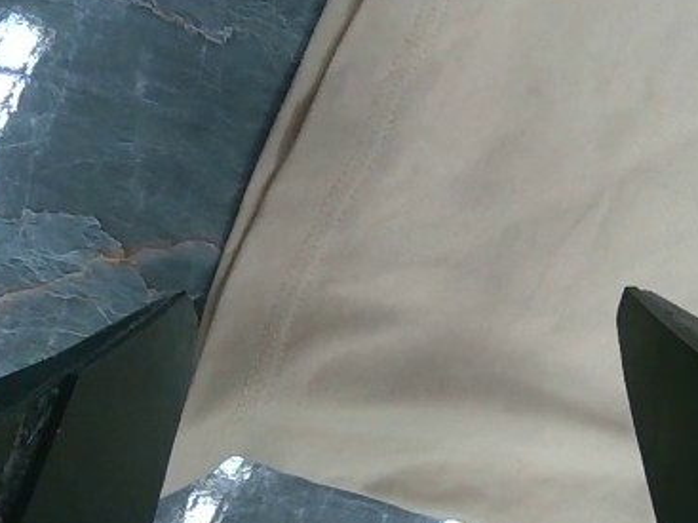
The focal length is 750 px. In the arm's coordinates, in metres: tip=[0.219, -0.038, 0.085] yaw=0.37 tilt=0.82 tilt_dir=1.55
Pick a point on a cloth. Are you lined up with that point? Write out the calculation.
Cloth: at (664, 27)
Where the gripper would land if lowered straight down: (308, 251)
Gap right in the image ≈ 0.124 m
Gap up in the image ≈ 0.069 m
Image right, in the arm's axes = (cos(yaw), sin(yaw)) = (cos(0.37), sin(0.37)) = (0.932, 0.362)
Image up, in the arm's axes = (-sin(yaw), cos(yaw)) = (-0.362, 0.932)
Move = gap right * image right + gap up * image up = 0.124 * (0.932, 0.362) + 0.069 * (-0.362, 0.932) = (0.091, 0.109) m
New position = tip + move = (0.219, -0.038) + (0.091, 0.109) = (0.310, 0.071) m
Length of the move = sqrt(0.091^2 + 0.109^2) = 0.142 m
Lined up (within 0.02 m)? 0.142 >= 0.02, so no
